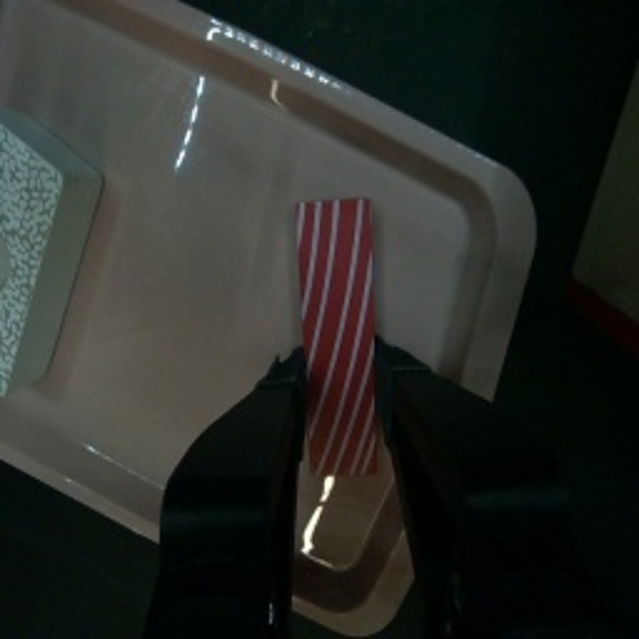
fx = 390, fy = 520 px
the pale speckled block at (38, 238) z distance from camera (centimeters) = 14.7
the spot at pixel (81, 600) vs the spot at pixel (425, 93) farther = spot at pixel (81, 600)
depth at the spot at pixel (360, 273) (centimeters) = 14.3
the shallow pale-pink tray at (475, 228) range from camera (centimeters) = 14.5
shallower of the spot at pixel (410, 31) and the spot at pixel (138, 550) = spot at pixel (410, 31)
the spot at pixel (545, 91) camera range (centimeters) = 14.0
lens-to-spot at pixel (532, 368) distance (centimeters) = 15.5
